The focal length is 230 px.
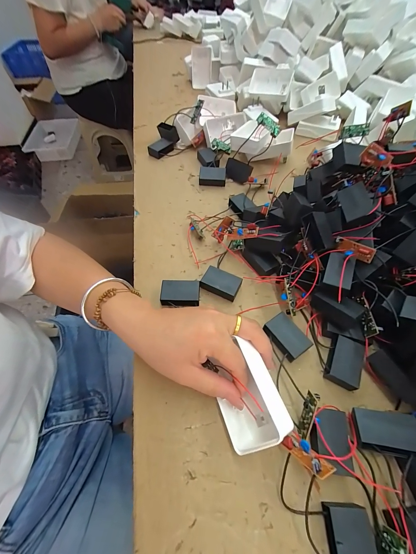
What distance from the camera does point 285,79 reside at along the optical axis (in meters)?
0.519

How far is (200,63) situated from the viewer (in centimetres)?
64.9

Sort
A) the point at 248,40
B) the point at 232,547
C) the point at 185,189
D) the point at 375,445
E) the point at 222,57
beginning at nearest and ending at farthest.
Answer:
the point at 232,547
the point at 375,445
the point at 185,189
the point at 248,40
the point at 222,57

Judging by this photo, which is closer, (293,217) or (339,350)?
(339,350)

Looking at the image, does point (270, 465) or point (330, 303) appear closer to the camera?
point (270, 465)

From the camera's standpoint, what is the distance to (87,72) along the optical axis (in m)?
1.047

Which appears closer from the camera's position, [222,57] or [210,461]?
[210,461]

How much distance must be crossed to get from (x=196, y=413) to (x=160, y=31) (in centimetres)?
151.6

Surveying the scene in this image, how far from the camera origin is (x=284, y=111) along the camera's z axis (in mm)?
570

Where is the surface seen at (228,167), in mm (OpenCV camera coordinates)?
(39, -209, 436)

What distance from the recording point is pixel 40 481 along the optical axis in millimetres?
269

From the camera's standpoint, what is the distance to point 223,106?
495mm

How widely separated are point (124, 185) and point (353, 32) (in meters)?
1.101

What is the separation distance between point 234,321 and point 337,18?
77.3cm

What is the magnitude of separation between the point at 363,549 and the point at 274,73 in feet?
2.542

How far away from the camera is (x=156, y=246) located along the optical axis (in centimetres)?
34.4

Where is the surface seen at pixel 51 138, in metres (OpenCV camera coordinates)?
(-1.472, -1.301, 2.151)

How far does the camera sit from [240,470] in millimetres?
202

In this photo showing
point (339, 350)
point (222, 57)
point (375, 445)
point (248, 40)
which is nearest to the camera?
point (375, 445)

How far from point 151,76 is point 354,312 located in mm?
1003

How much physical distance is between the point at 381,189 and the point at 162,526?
0.403 meters

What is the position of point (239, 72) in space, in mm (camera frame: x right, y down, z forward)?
(87, -568, 633)

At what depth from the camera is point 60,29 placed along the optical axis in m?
0.958
